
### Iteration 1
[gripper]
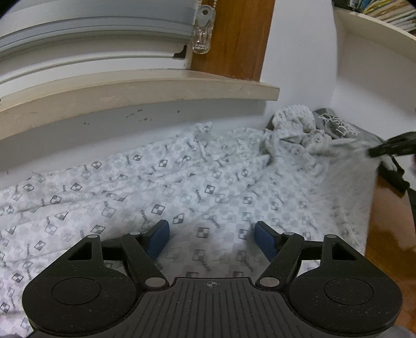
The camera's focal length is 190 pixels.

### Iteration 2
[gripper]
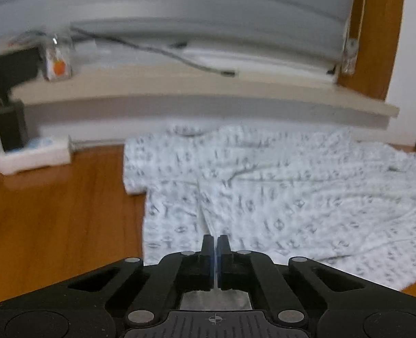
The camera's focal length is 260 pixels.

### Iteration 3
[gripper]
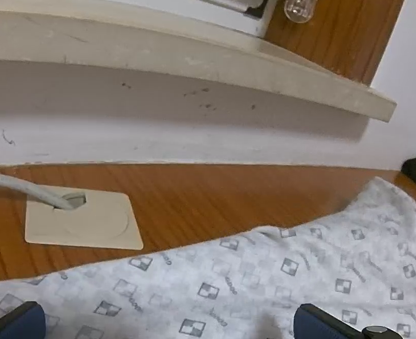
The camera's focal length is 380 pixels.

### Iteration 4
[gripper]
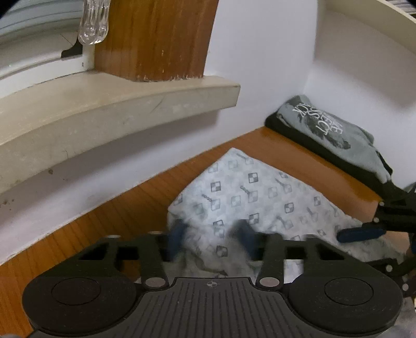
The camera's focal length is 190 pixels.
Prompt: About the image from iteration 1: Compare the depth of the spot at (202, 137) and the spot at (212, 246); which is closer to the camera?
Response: The spot at (212, 246).

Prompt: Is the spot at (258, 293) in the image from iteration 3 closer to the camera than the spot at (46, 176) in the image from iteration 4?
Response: Nope.

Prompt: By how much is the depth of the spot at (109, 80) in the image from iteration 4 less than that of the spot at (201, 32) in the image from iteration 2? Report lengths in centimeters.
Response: 29.6 centimetres.

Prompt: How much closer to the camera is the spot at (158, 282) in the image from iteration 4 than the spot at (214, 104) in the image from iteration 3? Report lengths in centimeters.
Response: 26.0 centimetres.

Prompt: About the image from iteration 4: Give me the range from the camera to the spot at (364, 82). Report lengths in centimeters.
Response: 45.1 centimetres.

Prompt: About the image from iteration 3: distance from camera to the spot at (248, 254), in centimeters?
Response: 21.6 centimetres.

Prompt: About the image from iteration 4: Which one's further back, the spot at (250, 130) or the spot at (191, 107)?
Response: The spot at (250, 130).

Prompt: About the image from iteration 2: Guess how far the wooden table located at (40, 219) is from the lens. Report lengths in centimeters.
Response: 23.1 centimetres.

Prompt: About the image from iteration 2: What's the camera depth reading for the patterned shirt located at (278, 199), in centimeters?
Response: 29.4 centimetres.

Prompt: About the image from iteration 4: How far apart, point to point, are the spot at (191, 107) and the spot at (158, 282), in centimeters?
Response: 13.7 centimetres.

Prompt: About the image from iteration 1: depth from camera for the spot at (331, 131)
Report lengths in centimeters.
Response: 51.7 centimetres.

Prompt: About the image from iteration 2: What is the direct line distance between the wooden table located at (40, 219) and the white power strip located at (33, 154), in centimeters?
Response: 12.2 centimetres.

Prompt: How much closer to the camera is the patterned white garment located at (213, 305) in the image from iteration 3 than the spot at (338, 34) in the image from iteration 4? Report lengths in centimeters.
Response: 24.7 centimetres.

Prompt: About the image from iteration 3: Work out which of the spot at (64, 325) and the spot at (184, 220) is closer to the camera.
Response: The spot at (64, 325).

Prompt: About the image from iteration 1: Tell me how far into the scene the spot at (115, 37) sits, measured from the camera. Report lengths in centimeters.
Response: 21.0 centimetres.

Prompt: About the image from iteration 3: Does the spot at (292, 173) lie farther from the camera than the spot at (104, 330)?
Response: Yep.

